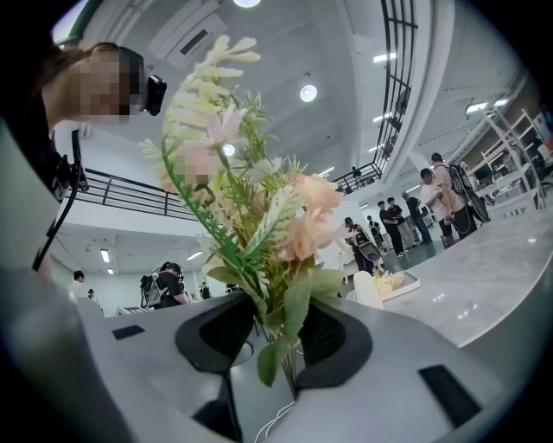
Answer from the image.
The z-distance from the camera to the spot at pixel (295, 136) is 4573 millimeters.
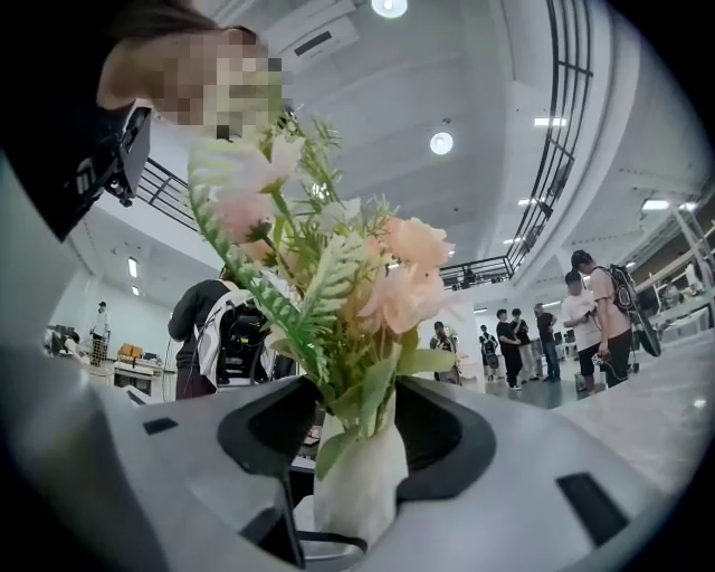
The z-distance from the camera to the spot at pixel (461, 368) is 2481 millimeters.
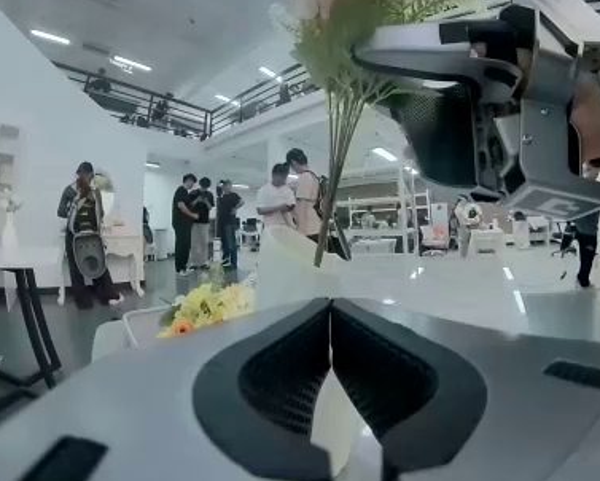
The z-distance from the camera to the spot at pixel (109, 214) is 2551 millimeters.
